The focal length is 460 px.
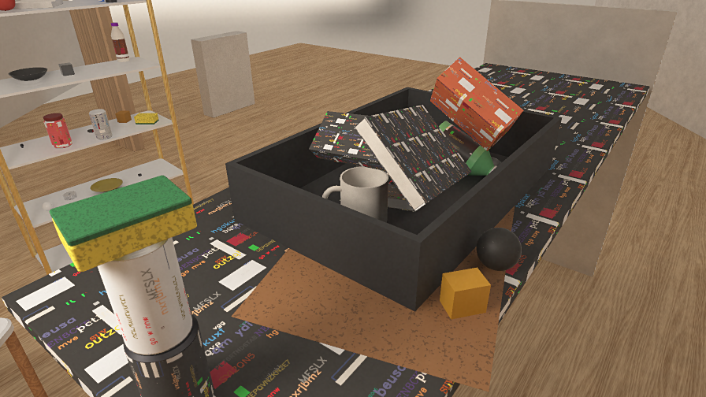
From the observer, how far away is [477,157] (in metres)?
0.94

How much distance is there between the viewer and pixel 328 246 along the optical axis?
2.352ft

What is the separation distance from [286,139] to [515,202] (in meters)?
0.47

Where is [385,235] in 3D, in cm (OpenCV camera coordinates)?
(4.5, 5.2, 62.8)

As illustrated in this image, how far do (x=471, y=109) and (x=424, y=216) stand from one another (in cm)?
22.3

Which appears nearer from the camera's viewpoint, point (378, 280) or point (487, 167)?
point (378, 280)

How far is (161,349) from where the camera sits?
0.45 m

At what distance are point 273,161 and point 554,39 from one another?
1377 millimetres

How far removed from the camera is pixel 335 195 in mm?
944

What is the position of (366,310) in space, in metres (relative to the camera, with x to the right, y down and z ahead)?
(0.019, 0.161, 0.655)

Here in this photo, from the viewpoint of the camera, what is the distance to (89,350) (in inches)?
23.48

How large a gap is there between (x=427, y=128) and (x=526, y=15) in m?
1.27

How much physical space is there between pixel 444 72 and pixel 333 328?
1.768 feet

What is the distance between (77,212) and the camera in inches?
15.30

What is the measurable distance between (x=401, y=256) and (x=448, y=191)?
14.60 inches

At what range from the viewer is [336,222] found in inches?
26.90

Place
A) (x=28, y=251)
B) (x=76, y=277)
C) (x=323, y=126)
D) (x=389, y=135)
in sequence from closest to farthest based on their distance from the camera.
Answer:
(x=389, y=135)
(x=76, y=277)
(x=323, y=126)
(x=28, y=251)

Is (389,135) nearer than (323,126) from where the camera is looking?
Yes

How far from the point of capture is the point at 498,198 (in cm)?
80.6

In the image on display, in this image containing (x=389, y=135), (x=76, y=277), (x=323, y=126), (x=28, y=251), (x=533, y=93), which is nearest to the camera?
(x=389, y=135)

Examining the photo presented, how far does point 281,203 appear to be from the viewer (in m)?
0.75

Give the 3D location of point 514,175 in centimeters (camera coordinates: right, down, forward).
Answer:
(30.0, -4.3, 84.5)

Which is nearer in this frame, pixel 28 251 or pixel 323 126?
pixel 323 126
